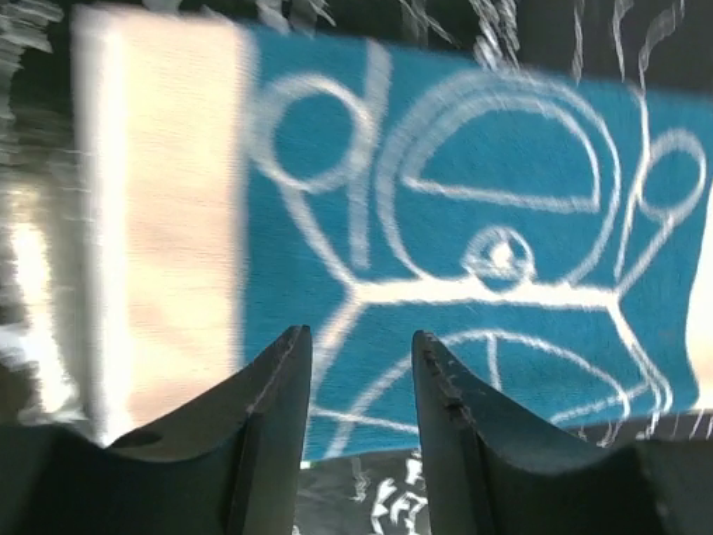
point [456, 496]/point [221, 200] closer to camera: point [456, 496]
point-to-point distance point [221, 200]–point [263, 410] (cm): 15
point [10, 365] camera depth (cm): 22
estimated depth of point [87, 264] (cm): 22
point [445, 44] depth beyond point [263, 410] (cm): 17
